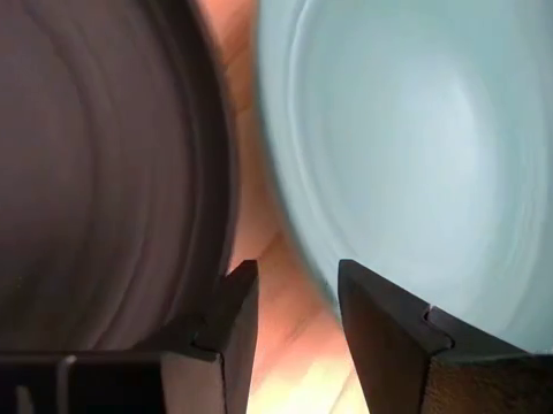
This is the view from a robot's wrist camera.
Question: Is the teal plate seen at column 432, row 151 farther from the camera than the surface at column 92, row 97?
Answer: Yes.

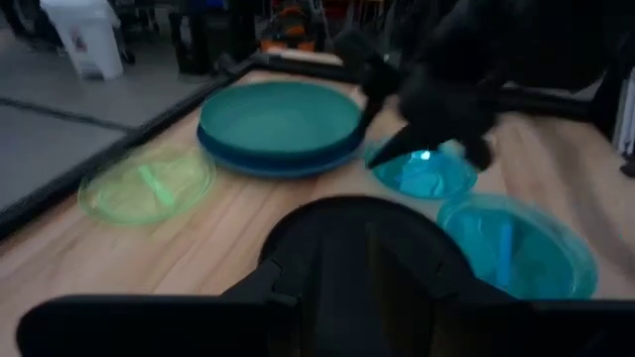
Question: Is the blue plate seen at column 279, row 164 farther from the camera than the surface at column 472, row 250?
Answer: Yes.

